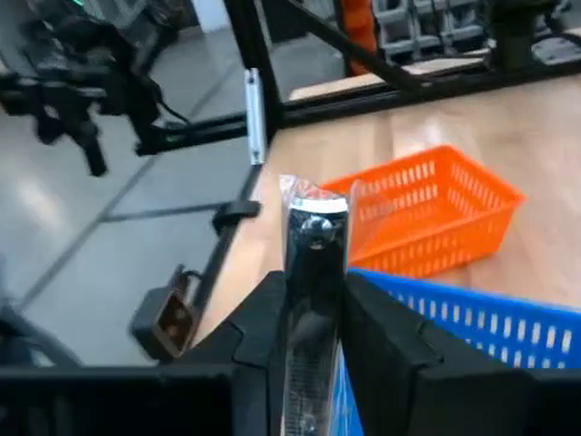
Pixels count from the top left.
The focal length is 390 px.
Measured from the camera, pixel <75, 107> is 20.8 inches away.
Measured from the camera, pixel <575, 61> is 21.3 inches away.
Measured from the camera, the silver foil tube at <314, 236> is 3.7 inches away.
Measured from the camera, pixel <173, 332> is 12.3 inches away.
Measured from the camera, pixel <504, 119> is 19.9 inches away.
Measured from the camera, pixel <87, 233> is 88.7 inches away.
